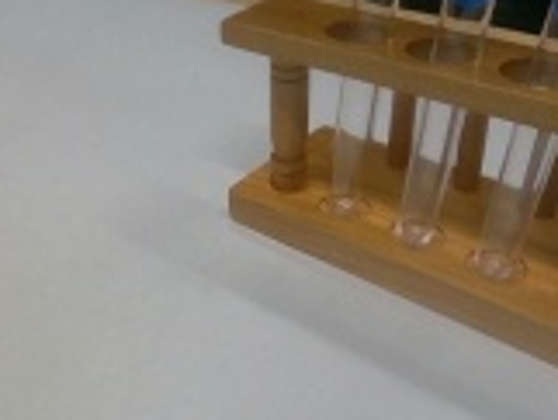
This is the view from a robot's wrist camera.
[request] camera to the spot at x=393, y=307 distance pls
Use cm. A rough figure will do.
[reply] About 26 centimetres from the camera.
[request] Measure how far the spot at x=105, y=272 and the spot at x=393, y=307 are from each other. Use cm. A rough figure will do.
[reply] About 11 centimetres apart.
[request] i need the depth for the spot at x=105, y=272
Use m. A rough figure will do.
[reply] Roughly 0.28 metres from the viewpoint.
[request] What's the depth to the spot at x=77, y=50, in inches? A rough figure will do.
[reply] Estimated at 18 inches.
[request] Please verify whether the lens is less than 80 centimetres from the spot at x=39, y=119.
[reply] yes
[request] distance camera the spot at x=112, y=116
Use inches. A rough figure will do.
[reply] Estimated at 15 inches.
